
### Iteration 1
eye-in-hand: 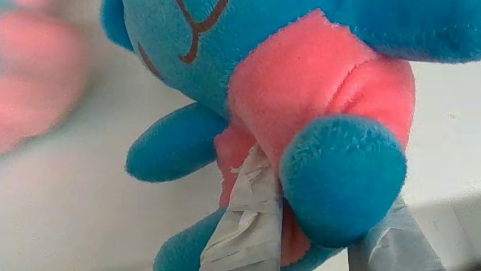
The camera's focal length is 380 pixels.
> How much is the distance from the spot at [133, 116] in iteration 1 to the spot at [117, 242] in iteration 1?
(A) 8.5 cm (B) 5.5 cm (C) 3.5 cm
(A)

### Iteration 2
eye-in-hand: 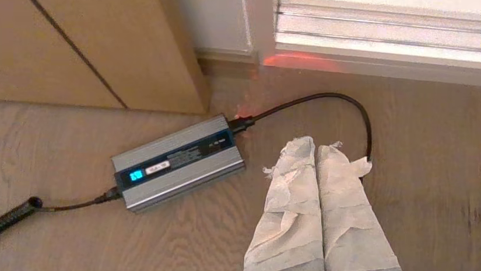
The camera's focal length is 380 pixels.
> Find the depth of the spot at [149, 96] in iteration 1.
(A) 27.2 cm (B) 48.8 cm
(A)

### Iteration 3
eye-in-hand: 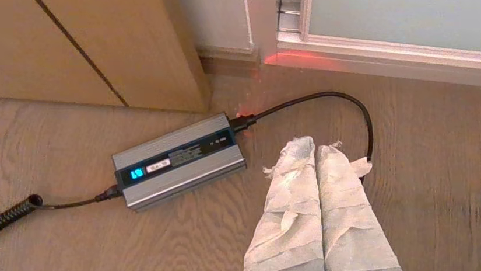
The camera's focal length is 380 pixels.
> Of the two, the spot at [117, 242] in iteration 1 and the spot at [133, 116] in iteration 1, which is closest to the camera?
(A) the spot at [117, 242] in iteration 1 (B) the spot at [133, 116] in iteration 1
(A)
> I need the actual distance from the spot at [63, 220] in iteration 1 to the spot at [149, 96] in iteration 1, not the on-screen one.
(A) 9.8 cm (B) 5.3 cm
(A)
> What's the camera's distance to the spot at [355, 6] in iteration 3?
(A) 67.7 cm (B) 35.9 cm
(A)
